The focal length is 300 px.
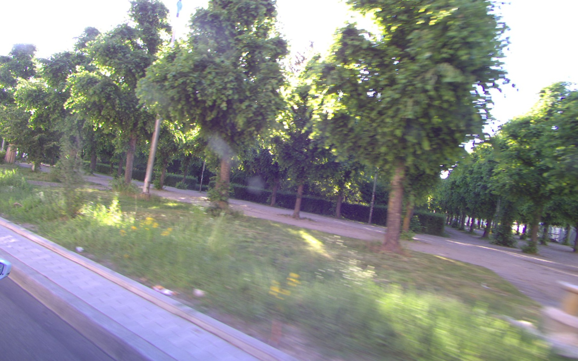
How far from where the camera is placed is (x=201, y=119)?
1072 cm

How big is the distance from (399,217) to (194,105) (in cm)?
723

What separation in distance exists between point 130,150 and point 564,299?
1731cm

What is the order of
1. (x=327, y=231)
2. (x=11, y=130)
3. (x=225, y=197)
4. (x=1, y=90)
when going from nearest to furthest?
(x=225, y=197)
(x=327, y=231)
(x=11, y=130)
(x=1, y=90)

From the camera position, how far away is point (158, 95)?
9.18 metres

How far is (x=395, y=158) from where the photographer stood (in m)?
7.97

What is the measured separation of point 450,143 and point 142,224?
8479 mm

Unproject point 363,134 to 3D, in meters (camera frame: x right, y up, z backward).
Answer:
(2.34, 1.65, -9.48)

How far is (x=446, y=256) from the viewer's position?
35.6ft

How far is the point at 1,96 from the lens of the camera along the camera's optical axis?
25898 mm

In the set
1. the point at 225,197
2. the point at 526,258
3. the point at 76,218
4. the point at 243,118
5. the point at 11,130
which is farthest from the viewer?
the point at 11,130

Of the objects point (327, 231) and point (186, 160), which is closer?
point (327, 231)

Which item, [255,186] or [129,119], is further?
[255,186]

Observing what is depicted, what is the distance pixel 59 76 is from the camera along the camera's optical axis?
18376 mm

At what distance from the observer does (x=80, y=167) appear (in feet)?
20.2

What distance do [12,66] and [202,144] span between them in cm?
2108

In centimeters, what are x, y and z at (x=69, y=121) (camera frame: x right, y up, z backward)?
(-1335, 389, -1793)

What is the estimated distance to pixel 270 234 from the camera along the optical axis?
8969mm

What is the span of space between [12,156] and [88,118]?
833 inches

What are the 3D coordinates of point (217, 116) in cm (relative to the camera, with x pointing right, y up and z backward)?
(-271, 257, -1105)

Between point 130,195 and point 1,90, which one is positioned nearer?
point 130,195

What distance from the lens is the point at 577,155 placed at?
1056 cm

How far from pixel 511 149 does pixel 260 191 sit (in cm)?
2362
